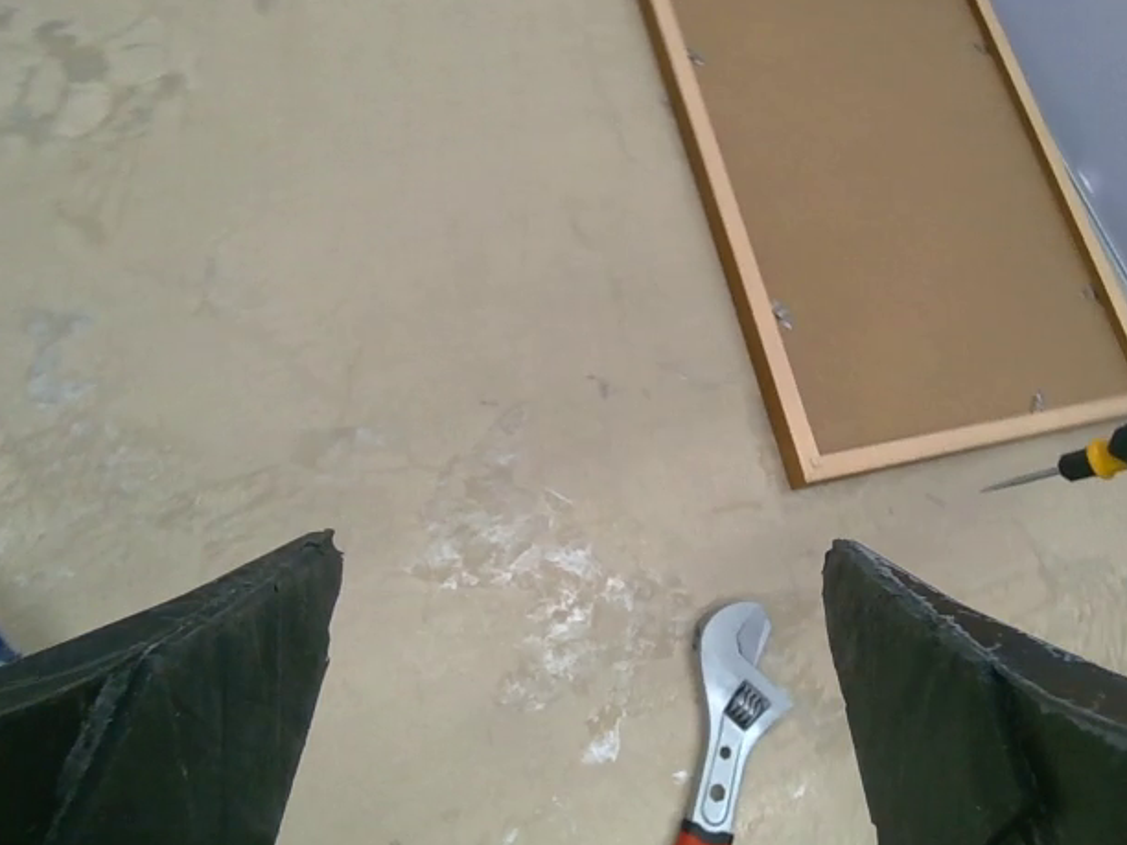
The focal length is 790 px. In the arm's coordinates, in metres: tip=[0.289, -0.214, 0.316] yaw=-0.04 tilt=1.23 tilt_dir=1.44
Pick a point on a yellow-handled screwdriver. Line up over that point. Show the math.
Yellow-handled screwdriver: at (1087, 463)
Going straight down, the gripper lands at: (454, 667)
Offset right in the image ≈ 0.261 m
Offset up in the image ≈ 0.082 m
Image right, in the arm's axes = (cos(yaw), sin(yaw)) = (cos(-0.04), sin(-0.04)) = (0.999, -0.040)
Image up, in the arm's axes = (-sin(yaw), cos(yaw)) = (0.040, 0.999)
Move = offset right × image right + offset up × image up = 0.261 × (0.999, -0.040) + 0.082 × (0.040, 0.999) = (0.264, 0.071) m
Goal = tip + move = (0.289, -0.214) + (0.264, 0.071) = (0.553, -0.143) m
Length of the move = √(0.264² + 0.071²) = 0.273 m
Lined up before the move (within 0.02 m)? 0.273 ≥ 0.02, so no
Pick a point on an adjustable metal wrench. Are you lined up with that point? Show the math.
Adjustable metal wrench: at (746, 700)
Going straight down, the gripper lands at: (454, 667)
Offset right in the image ≈ 0.161 m
Offset up in the image ≈ -0.015 m
Image right, in the arm's axes = (cos(yaw), sin(yaw)) = (cos(-0.04), sin(-0.04)) = (0.999, -0.040)
Image up, in the arm's axes = (-sin(yaw), cos(yaw)) = (0.040, 0.999)
Move = offset right × image right + offset up × image up = 0.161 × (0.999, -0.040) + (-0.015) × (0.040, 0.999) = (0.160, -0.021) m
Goal = tip + move = (0.289, -0.214) + (0.160, -0.021) = (0.449, -0.235) m
Length of the move = √(0.160² + (-0.021)²) = 0.161 m
Lined up (within 0.02 m)? 0.161 ≥ 0.02, so no
